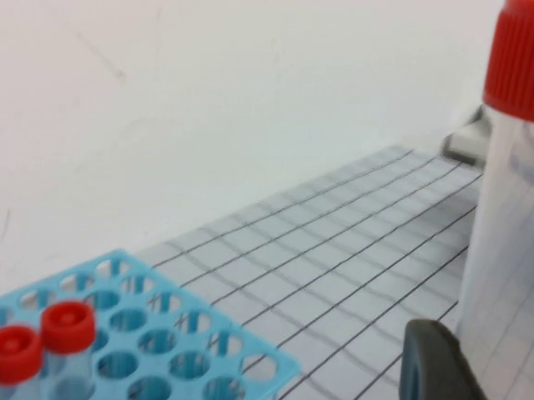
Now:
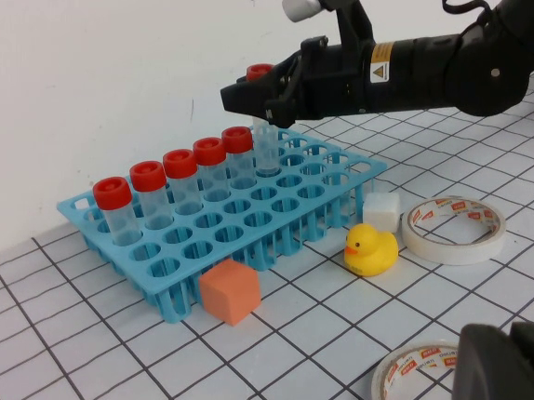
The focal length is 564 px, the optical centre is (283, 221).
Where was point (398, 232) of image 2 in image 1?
out of view
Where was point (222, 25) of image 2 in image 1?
[71, 112]
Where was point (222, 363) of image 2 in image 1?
out of view
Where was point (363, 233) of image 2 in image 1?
out of view
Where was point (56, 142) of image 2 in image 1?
out of view
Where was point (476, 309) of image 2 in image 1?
out of view
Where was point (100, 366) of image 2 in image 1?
out of view
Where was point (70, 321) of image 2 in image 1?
out of view
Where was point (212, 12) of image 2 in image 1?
[57, 93]
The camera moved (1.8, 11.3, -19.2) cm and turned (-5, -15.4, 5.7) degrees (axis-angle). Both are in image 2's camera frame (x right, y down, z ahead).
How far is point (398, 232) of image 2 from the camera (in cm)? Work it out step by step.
Match in image 1: out of view, so can't triangulate
Depth by eye ≈ 54.2 cm
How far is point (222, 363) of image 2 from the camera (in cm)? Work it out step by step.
Match in image 1: out of view, so can't triangulate
Depth by eye ≈ 41.7 cm
